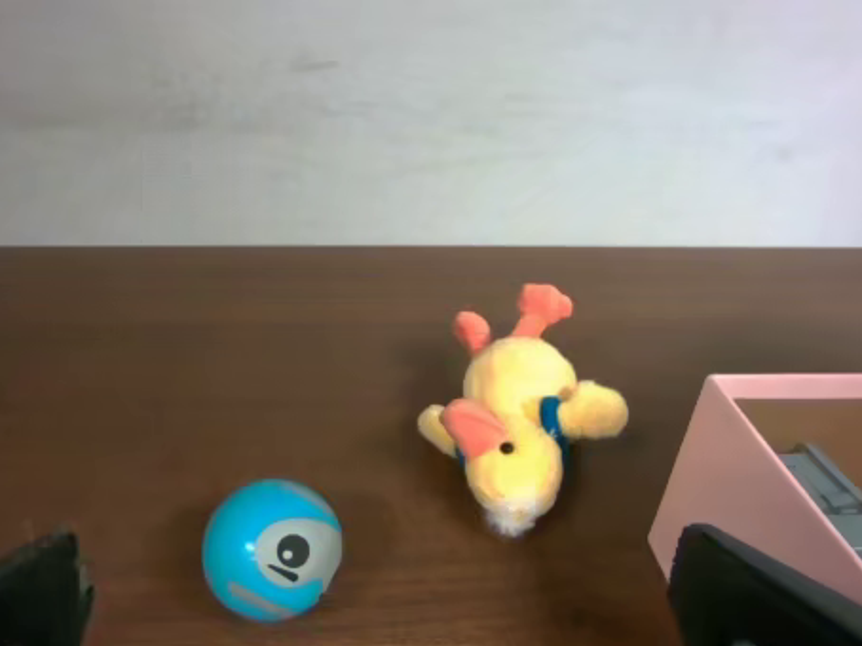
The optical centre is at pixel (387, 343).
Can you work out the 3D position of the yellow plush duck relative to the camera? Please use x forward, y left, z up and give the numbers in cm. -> (32.7, -7.5, -3.5)
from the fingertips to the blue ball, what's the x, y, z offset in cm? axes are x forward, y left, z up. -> (14.5, 4.3, -4.4)
